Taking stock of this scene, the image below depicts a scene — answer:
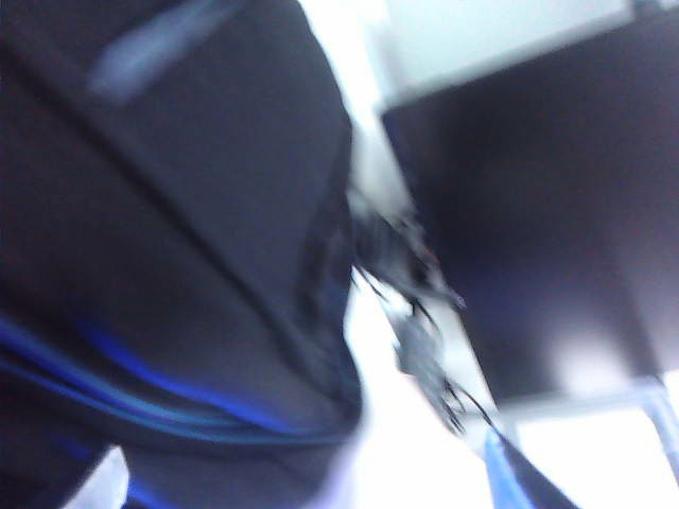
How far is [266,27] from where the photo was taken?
0.24 m

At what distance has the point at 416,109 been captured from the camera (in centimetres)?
47.1

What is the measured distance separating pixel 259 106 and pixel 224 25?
0.04 m

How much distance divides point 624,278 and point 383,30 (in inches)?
15.85

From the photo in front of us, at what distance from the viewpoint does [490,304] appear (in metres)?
0.63

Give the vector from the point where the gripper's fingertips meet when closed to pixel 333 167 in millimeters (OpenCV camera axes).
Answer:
(0, -92, 199)

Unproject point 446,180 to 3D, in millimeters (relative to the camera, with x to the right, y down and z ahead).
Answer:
(105, -81, 518)

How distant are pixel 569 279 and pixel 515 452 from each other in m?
0.56

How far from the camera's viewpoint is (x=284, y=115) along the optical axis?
9.76 inches

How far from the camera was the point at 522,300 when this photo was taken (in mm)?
621

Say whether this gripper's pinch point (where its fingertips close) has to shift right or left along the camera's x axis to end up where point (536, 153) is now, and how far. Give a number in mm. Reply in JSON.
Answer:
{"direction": "right", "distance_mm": 197}

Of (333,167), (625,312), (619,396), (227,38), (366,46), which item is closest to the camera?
(227,38)

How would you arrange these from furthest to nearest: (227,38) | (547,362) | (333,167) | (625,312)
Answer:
(547,362) > (625,312) > (333,167) > (227,38)

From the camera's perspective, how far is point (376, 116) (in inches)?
19.14

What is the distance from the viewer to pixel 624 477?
0.84m

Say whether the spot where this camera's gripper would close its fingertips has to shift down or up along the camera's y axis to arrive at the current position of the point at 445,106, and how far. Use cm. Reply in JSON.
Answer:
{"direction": "up", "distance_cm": 18.2}

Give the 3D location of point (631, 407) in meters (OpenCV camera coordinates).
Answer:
(0.535, 0.288, 0.915)

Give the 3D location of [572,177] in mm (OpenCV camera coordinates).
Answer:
(230, -81, 498)

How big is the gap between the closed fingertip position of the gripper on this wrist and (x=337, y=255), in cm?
18.3

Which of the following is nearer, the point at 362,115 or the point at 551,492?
the point at 551,492

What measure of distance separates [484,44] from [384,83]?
0.384 ft

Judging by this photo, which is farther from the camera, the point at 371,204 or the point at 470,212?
the point at 371,204

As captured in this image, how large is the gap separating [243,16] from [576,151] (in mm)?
371

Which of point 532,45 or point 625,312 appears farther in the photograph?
point 625,312

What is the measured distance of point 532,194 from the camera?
516 mm

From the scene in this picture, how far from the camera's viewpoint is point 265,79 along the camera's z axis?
23.7cm

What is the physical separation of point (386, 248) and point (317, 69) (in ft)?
1.06
